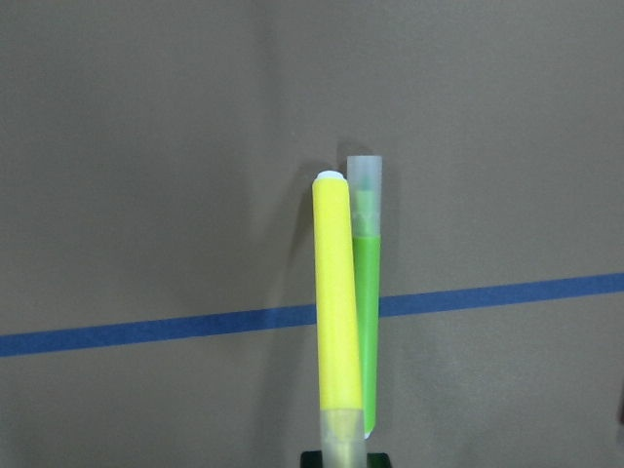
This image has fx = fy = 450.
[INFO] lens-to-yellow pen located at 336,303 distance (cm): 16.1
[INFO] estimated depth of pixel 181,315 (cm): 21.1
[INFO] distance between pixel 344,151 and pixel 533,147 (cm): 9.2
